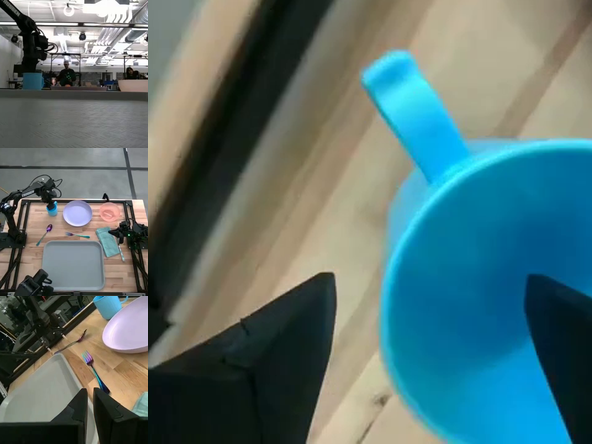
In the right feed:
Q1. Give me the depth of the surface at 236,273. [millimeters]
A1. Around 188 mm.

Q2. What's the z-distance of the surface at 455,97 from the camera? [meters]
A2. That's 0.166 m.

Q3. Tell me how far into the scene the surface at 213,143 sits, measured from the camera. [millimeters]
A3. The surface at 213,143 sits about 166 mm away.

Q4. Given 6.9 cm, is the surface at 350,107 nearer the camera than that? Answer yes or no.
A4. no

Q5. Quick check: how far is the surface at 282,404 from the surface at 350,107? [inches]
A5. Straight line: 5.0 in.

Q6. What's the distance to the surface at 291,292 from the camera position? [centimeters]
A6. 9.4 cm from the camera.

